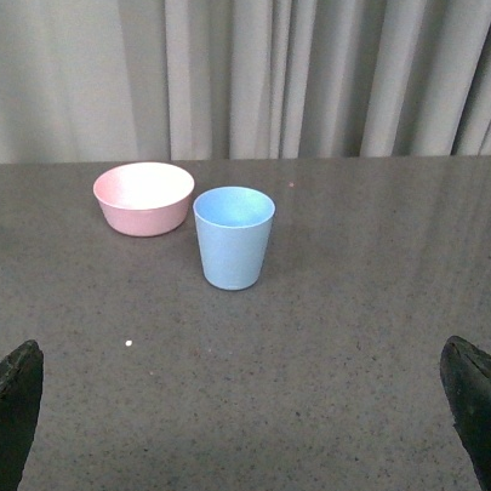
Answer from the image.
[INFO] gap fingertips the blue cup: 13 inches
